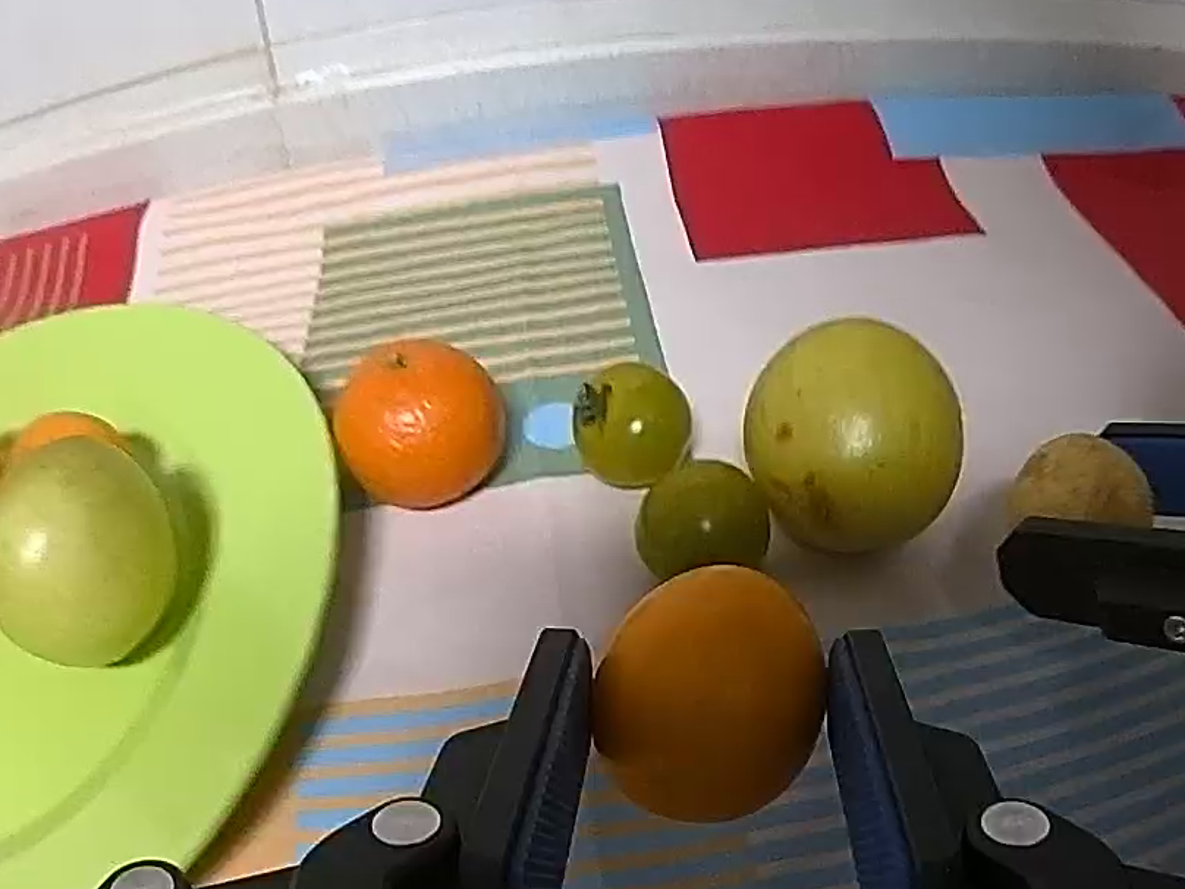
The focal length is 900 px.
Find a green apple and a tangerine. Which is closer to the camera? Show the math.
Green apple: at (75, 553), depth: about 14.8 cm
Tangerine: at (420, 424), depth: about 19.7 cm
Depths: 14.8 < 19.7
Closer: green apple
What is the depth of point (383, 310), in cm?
27.1
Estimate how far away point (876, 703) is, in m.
0.10
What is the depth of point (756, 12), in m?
0.34
